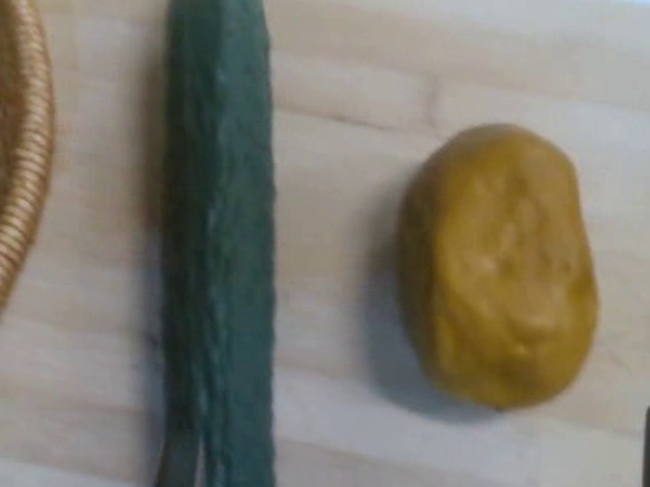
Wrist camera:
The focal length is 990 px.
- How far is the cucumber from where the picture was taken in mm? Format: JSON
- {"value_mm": 322}
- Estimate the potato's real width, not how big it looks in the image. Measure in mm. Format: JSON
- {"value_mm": 61}
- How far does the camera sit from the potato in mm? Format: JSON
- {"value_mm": 306}
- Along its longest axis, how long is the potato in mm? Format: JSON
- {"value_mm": 92}
